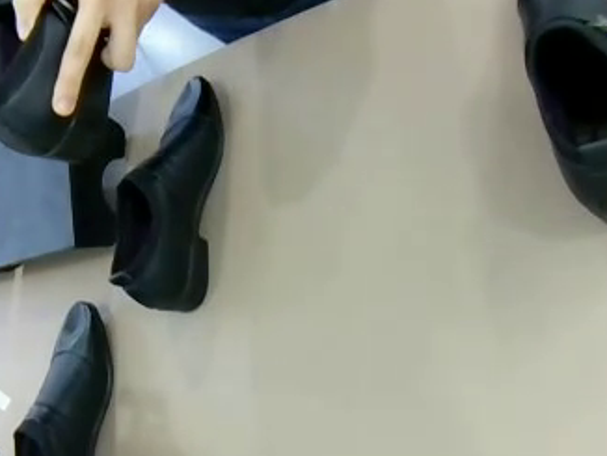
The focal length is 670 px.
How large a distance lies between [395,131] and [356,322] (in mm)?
177

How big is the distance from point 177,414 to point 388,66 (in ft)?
1.331

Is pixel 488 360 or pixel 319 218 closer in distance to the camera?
pixel 488 360

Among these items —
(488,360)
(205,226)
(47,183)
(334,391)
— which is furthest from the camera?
(47,183)

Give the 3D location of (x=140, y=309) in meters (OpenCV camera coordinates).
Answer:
(-0.184, 0.090, 0.747)

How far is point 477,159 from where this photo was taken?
1.814ft

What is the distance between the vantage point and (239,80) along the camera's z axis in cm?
75.6

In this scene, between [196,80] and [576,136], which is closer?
[576,136]

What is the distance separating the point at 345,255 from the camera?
0.603 meters

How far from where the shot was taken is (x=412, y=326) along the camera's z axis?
542mm

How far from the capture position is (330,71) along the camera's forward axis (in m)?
0.679

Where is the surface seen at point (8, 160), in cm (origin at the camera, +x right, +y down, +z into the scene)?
(-39.3, -9.8, 85.0)

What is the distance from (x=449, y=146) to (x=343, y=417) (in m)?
0.249

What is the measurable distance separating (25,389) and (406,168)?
596 millimetres

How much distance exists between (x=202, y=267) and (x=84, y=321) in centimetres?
17.5

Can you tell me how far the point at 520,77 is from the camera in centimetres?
54.9

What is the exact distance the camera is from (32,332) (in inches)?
34.29

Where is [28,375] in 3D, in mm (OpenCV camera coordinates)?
(-374, 191, 852)

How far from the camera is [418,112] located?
601 millimetres

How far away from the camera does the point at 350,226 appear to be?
23.97 inches

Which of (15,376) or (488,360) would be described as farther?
(15,376)

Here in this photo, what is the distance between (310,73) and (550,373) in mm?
391

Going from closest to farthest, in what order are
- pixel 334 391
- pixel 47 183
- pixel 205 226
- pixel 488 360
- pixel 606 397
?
pixel 606 397
pixel 488 360
pixel 334 391
pixel 205 226
pixel 47 183
